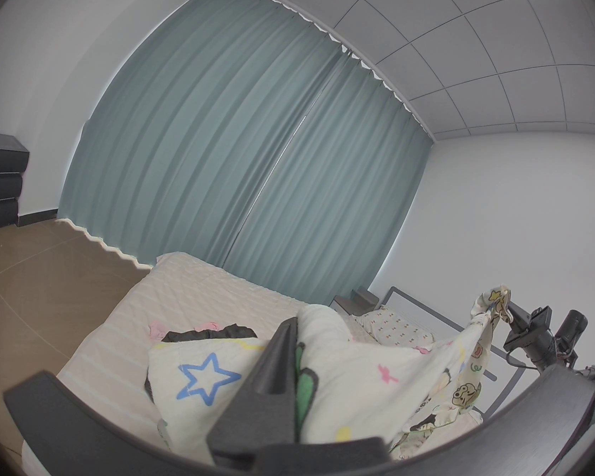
Report the depth value at the point at (436, 101). Round it. -> 1.4 meters
How far apart, point to point, are the point at (436, 101) and the point at (366, 207)? Round it. -> 1.5 meters
Which is at a greater distance from the camera, the point at (448, 207) or the point at (428, 165)? -> the point at (428, 165)
How far is it from the point at (428, 165) over to the point at (349, 199)? Round it. -> 1.4 meters
Tell which is farther away: the point at (422, 182) or the point at (308, 163). -> the point at (422, 182)
Estimate the real-world distance between the point at (422, 182) and the point at (308, 163). Round it. -> 1.6 meters
What is the depth value of the point at (349, 199)? Round it. -> 1.8 meters
Estimate the distance between the camera and the point at (366, 207). Round it. -> 1.9 meters
